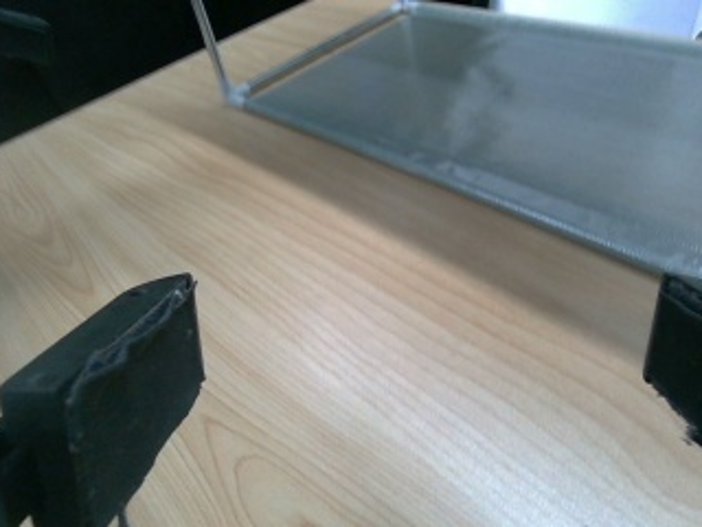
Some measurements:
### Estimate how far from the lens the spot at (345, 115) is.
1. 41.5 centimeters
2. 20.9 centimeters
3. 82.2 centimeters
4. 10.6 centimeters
1

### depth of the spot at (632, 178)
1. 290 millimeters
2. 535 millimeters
1

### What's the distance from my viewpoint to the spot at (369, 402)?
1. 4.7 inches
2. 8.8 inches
2

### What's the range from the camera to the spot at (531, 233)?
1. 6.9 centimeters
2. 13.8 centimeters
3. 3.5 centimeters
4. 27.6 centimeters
4

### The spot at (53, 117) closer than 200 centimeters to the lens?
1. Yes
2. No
1

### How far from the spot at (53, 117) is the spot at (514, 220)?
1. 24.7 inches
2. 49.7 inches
2

